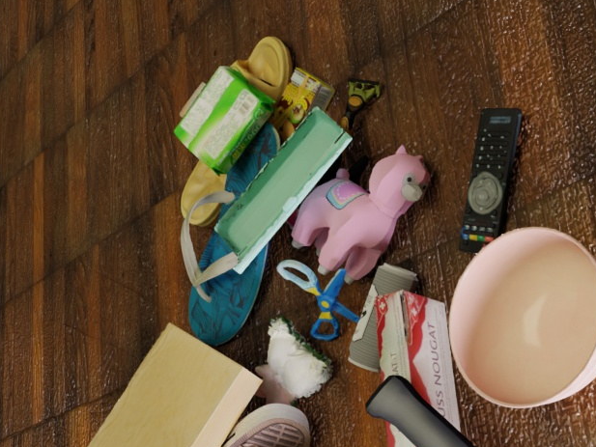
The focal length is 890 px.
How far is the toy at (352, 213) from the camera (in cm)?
94.2
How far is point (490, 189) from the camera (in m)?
0.84
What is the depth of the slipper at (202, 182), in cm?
113.5
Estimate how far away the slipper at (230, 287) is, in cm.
108.2
